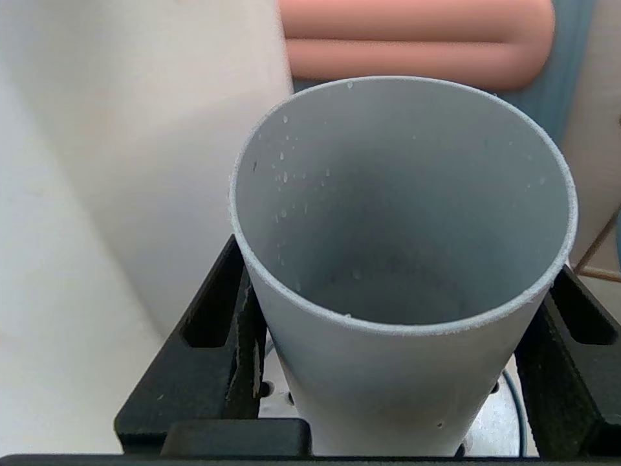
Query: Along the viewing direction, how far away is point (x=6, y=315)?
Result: 0.142 meters
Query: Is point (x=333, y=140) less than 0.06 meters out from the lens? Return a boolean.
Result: false
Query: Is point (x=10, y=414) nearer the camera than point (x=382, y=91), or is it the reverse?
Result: point (x=382, y=91)
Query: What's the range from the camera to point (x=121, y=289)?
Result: 0.152 meters
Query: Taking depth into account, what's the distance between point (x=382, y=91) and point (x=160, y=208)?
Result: 0.085 meters
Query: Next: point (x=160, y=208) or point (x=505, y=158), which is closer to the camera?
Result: point (x=505, y=158)
